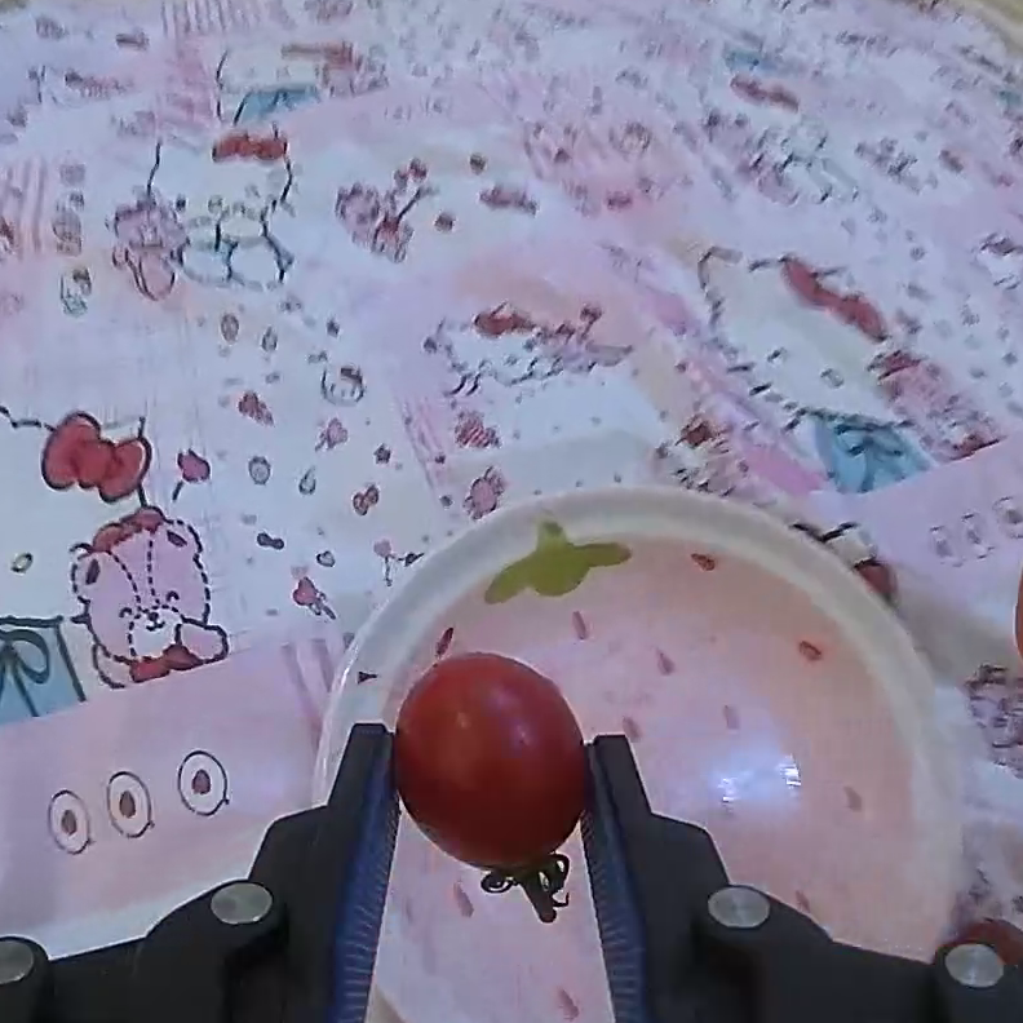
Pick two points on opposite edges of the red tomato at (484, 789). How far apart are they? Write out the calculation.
Real size ≈ 3.1 cm
Edges: (468, 865), (514, 659)
Size in the image = √((514 − 468)² + (865 − 659)²) = 211 px
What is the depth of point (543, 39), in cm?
44.8
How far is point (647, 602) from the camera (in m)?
0.262
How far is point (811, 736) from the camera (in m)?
0.244
